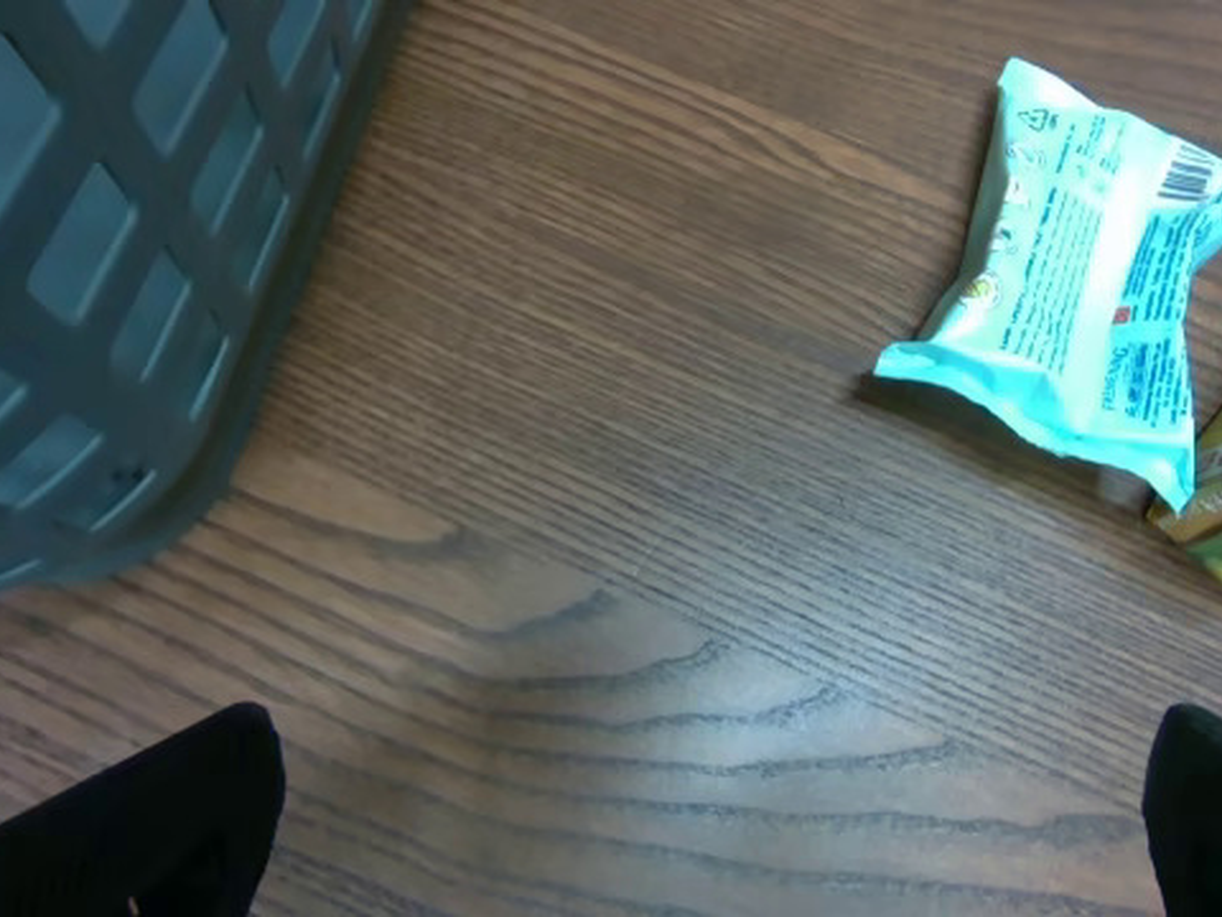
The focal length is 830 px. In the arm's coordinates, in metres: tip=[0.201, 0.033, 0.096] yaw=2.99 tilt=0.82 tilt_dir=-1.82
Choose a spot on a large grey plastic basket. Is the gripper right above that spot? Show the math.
Large grey plastic basket: pixel (123, 131)
Spot straight below the gripper: (643, 762)
Gap right in the image ~ -0.086 m
Gap up in the image ~ 0.086 m
Image right, in the arm's axes = (cos(yaw), sin(yaw)) = (cos(2.99), sin(2.99)) = (-0.989, 0.151)
Image up, in the arm's axes = (-sin(yaw), cos(yaw)) = (-0.151, -0.989)
Move = gap right * image right + gap up * image up = -0.086 * (-0.989, 0.151) + 0.086 * (-0.151, -0.989) = (0.072, -0.098) m
Target = tip + move = (0.201, 0.033) + (0.072, -0.098) = (0.273, -0.065) m
Length of the move = sqrt(0.072**2 + (-0.098)**2) = 0.122 m
Lined up (within 0.02 m)? 0.122 >= 0.02, so no
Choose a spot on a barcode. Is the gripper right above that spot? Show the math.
Barcode: pixel (1192, 166)
Spot straight below the gripper: (643, 762)
Gap right in the image ~ 0.153 m
Gap up in the image ~ 0.165 m
Image right, in the arm's axes = (cos(yaw), sin(yaw)) = (cos(2.99), sin(2.99)) = (-0.989, 0.151)
Image up, in the arm's axes = (-sin(yaw), cos(yaw)) = (-0.151, -0.989)
Move = gap right * image right + gap up * image up = 0.153 * (-0.989, 0.151) + 0.165 * (-0.151, -0.989) = (-0.176, -0.140) m
Target = tip + move = (0.201, 0.033) + (-0.176, -0.140) = (0.025, -0.107) m
Length of the move = sqrt((-0.176)**2 + (-0.140)**2) = 0.225 m
Lined up (within 0.02 m)? 0.225 >= 0.02, so no
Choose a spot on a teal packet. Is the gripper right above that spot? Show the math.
Teal packet: pixel (1113, 205)
Spot straight below the gripper: (643, 762)
Gap right in the image ~ 0.127 m
Gap up in the image ~ 0.150 m
Image right, in the arm's axes = (cos(yaw), sin(yaw)) = (cos(2.99), sin(2.99)) = (-0.989, 0.151)
Image up, in the arm's axes = (-sin(yaw), cos(yaw)) = (-0.151, -0.989)
Move = gap right * image right + gap up * image up = 0.127 * (-0.989, 0.151) + 0.150 * (-0.151, -0.989) = (-0.148, -0.129) m
Target = tip + move = (0.201, 0.033) + (-0.148, -0.129) = (0.053, -0.096) m
Length of the move = sqrt((-0.148)**2 + (-0.129)**2) = 0.196 m
Lined up (within 0.02 m)? 0.196 >= 0.02, so no
